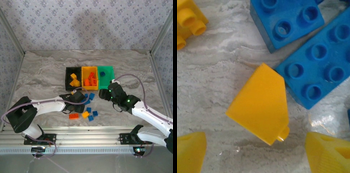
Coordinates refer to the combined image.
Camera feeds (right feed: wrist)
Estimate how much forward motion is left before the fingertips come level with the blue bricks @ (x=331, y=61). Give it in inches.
0.4 inches

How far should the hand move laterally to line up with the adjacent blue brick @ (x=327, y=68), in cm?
Right by 4.0 centimeters

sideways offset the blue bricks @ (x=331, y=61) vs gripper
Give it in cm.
Right by 4.2 centimeters

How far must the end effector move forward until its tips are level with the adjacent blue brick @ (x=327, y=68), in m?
0.007 meters

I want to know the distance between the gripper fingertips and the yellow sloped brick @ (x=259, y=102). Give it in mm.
36 millimeters

